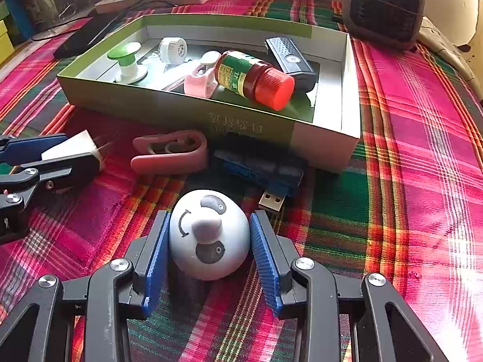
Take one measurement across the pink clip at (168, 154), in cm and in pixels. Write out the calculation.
Physical size ≈ 2.5 cm
Edge pixels: (167, 134), (170, 174)
Size in pixels = √((170 − 167)² + (174 − 134)²) = 40 px
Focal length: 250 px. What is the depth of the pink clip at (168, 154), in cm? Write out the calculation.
Depth = focal length × physical size ÷ size in pixels = 250 × 2.5 ÷ 40 = 15.6 cm
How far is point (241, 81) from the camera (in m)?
0.171
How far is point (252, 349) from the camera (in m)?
0.087
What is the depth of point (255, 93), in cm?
16.9
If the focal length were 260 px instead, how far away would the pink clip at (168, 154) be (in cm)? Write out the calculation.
Depth = focal length × physical size ÷ size in pixels = 260 × 2.5 ÷ 40 = 16.2 cm
